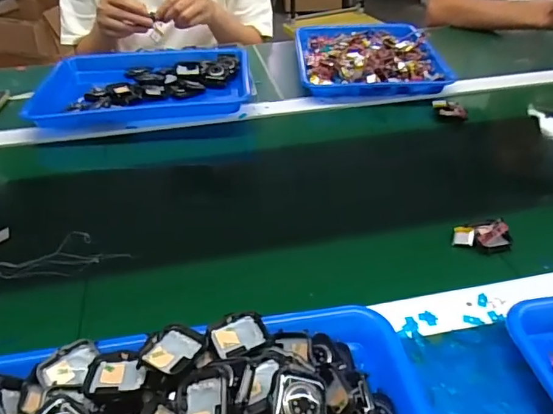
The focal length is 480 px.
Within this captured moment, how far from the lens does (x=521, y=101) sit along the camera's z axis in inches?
47.17

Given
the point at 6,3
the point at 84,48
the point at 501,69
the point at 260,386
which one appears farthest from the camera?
the point at 6,3

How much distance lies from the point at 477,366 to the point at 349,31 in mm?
735

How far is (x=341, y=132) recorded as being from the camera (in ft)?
2.492

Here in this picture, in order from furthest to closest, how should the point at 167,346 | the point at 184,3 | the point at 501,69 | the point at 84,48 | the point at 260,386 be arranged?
1. the point at 501,69
2. the point at 84,48
3. the point at 184,3
4. the point at 167,346
5. the point at 260,386

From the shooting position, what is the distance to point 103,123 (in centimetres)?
70.4

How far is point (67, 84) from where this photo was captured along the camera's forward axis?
32.04 inches

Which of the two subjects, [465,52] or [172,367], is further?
[465,52]

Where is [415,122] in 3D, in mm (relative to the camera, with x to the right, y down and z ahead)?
(210, -129, 729)

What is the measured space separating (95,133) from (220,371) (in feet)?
1.679

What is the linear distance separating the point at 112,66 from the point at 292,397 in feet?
2.449

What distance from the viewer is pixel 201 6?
2.788 feet

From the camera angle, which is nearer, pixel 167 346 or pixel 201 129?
pixel 167 346

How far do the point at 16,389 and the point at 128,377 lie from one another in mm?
76

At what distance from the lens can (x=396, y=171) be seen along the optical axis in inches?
29.54

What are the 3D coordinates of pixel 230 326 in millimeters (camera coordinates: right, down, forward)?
(-36, 94, 377)

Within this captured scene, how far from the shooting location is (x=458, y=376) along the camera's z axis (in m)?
0.375

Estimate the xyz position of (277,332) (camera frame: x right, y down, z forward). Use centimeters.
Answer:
(0.1, 9.9, 38.1)

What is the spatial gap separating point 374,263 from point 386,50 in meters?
0.467

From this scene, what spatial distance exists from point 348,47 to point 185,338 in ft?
2.252

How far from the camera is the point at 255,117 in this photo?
29.05 inches

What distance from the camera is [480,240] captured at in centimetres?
49.2

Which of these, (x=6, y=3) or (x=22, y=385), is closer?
(x=22, y=385)
